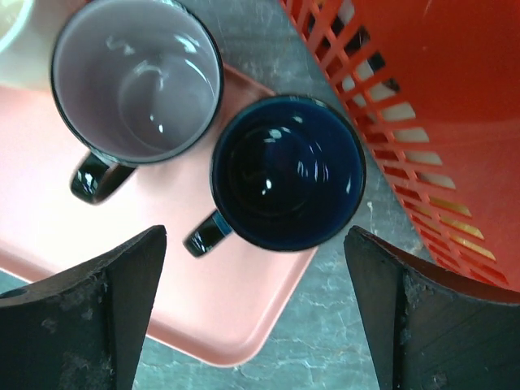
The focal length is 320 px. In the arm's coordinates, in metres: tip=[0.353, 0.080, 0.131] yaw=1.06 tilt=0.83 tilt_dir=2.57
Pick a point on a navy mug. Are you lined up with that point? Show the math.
Navy mug: pixel (288, 174)
Going straight down, the gripper lands at: (248, 219)
Offset right in the image ≈ 0.034 m
Offset up in the image ≈ 0.028 m
Image right, in the arm's axes = (cos(yaw), sin(yaw)) = (cos(1.06), sin(1.06)) = (0.489, 0.872)
Image up, in the arm's axes = (-sin(yaw), cos(yaw)) = (-0.872, 0.489)
Move = offset right × image right + offset up × image up = 0.034 × (0.489, 0.872) + 0.028 × (-0.872, 0.489) = (-0.008, 0.043) m
Goal = tip + move = (0.353, 0.080) + (-0.008, 0.043) = (0.345, 0.123) m
Length of the move = √((-0.008)² + 0.043²) = 0.044 m
Lined up (within 0.02 m)? 0.044 ≥ 0.02, so no
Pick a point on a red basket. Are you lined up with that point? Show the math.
Red basket: pixel (423, 73)
Going straight down, the gripper lands at: (248, 219)
Offset right in the image ≈ 0.071 m
Offset up in the image ≈ 0.070 m
Image right, in the arm's axes = (cos(yaw), sin(yaw)) = (cos(1.06), sin(1.06)) = (0.489, 0.872)
Image up, in the arm's axes = (-sin(yaw), cos(yaw)) = (-0.872, 0.489)
Move = offset right × image right + offset up × image up = 0.071 × (0.489, 0.872) + 0.070 × (-0.872, 0.489) = (-0.026, 0.096) m
Goal = tip + move = (0.353, 0.080) + (-0.026, 0.096) = (0.327, 0.176) m
Length of the move = √((-0.026)² + 0.096²) = 0.099 m
Lined up (within 0.02 m)? 0.099 ≥ 0.02, so no
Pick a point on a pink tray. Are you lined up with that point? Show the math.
Pink tray: pixel (221, 301)
Going straight down, the gripper lands at: (248, 219)
Offset right in the image ≈ -0.020 m
Offset up in the image ≈ -0.079 m
Image right, in the arm's axes = (cos(yaw), sin(yaw)) = (cos(1.06), sin(1.06)) = (0.489, 0.872)
Image up, in the arm's axes = (-sin(yaw), cos(yaw)) = (-0.872, 0.489)
Move = offset right × image right + offset up × image up = -0.020 × (0.489, 0.872) + (-0.079) × (-0.872, 0.489) = (0.059, -0.056) m
Goal = tip + move = (0.353, 0.080) + (0.059, -0.056) = (0.412, 0.024) m
Length of the move = √(0.059² + (-0.056)²) = 0.081 m
Lined up (within 0.02 m)? 0.081 ≥ 0.02, so no
